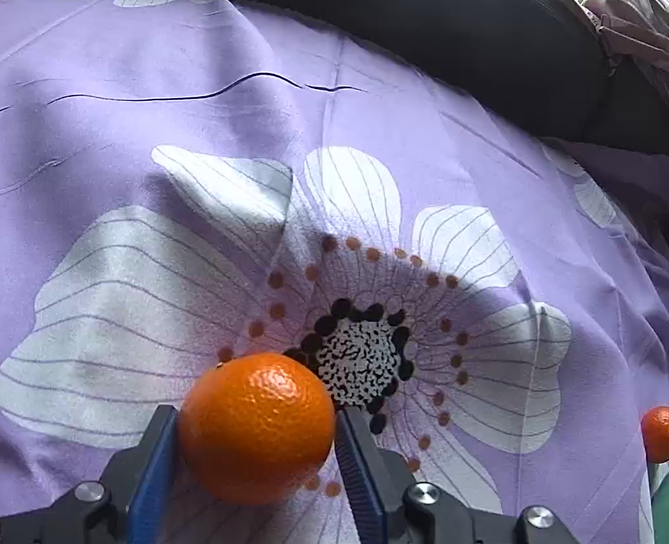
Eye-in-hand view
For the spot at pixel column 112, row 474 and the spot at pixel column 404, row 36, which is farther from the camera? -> spot at pixel column 404, row 36
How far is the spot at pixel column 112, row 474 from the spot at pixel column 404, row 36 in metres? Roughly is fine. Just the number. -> 0.48
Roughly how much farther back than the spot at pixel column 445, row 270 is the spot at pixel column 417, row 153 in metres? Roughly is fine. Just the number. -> 0.09
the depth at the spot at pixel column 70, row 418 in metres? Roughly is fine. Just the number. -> 0.08
